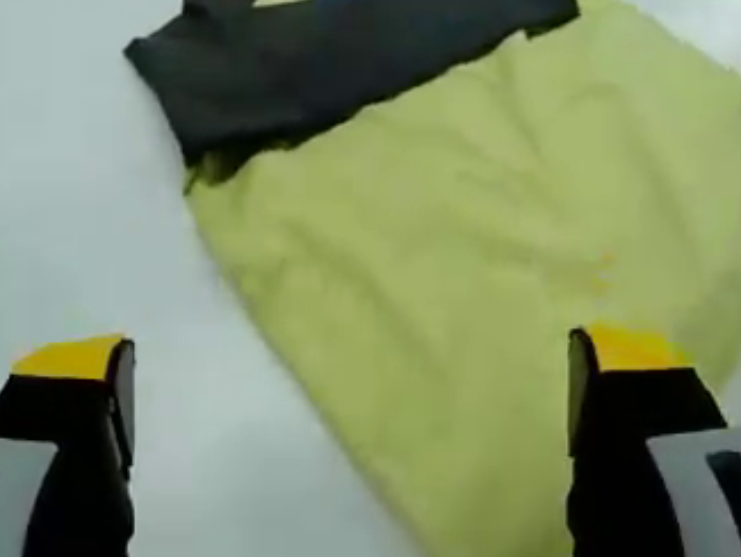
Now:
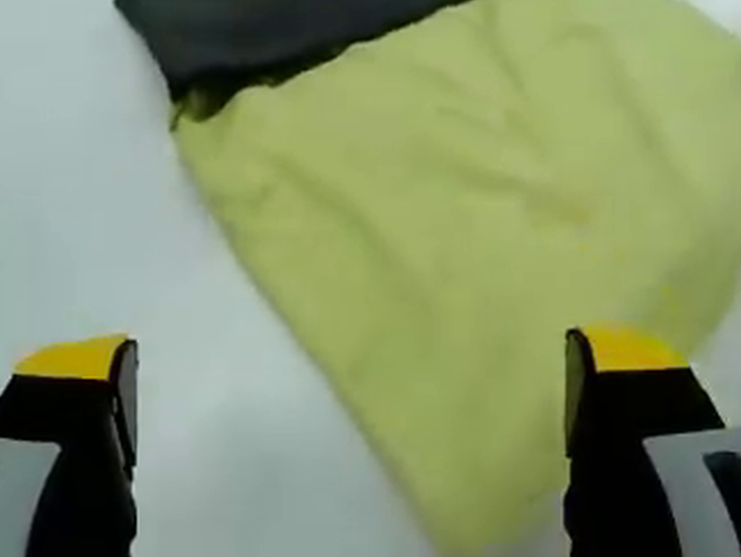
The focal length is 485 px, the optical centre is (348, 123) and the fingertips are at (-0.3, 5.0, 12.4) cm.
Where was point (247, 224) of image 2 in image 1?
[265, 296]
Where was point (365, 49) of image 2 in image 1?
[380, 110]
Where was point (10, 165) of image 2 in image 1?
[20, 217]
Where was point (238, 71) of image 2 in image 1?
[252, 135]
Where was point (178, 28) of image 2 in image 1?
[190, 85]
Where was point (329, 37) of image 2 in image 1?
[342, 97]
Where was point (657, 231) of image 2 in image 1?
[668, 292]
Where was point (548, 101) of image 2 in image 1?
[563, 165]
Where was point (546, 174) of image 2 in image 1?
[562, 237]
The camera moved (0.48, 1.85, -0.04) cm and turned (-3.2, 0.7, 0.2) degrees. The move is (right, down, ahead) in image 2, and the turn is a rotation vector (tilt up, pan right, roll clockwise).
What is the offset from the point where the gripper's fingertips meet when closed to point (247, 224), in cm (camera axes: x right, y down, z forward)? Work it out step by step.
Match in image 1: (265, 296)
Lens distortion: too large to triangulate
Depth by eye ≈ 19.4 cm
Right of the camera ≈ -4.2 cm
Down from the camera ≈ 4.2 cm
From the fingertips = (right, down, depth) − fingertips = (-4.2, 4.2, 19.4) − (-0.3, 5.0, 12.4) = (-3.9, -0.8, 7.0) cm
Between the fingers? no
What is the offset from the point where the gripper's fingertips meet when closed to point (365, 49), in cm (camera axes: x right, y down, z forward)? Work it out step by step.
Match in image 1: (380, 110)
Lens distortion: small
With the camera's turn undone = (380, 110) rotated by (3.2, -0.7, -0.2) degrees = (374, 83)
Shift in y = 83 − 49 = 34 px
Pixels from centre = 83 − 123 = -40 px
Depth = (focal length × move down − pixels from centre × move ahead) / shift = (485 × 1.85 − (-40) × (-0.04)) / 34 = (897.25 − 1.6) / 34 = 895.65 / 34 = 26.3 cm
Right of the camera = (x − centre x) × depth / focal length = (365 − 348) × 26.3 / 485 = 0.9 cm
Down from the camera = (y − centre y) × depth / focal length = (49 − 123) × 26.3 / 485 = -4.0 cm
From the fingertips = (right, down, depth) − fingertips = (0.9, -4.0, 26.3) − (-0.3, 5.0, 12.4) = (1.2, -9.0, 13.9) cm
Between the fingers? no
